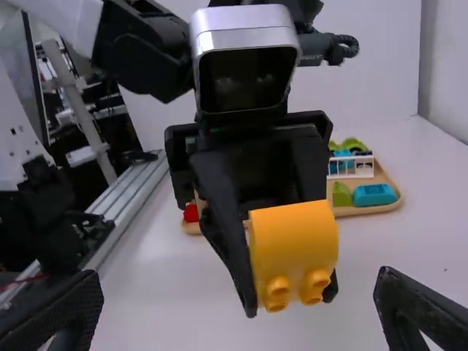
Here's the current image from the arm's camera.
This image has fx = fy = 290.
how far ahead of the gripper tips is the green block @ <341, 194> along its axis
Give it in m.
0.344 m
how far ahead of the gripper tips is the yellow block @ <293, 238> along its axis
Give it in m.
0.020 m
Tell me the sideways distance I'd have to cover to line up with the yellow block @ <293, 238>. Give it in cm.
2.2 cm right
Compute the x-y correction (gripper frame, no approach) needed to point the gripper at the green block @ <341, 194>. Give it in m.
0.173 m right, then 0.156 m down
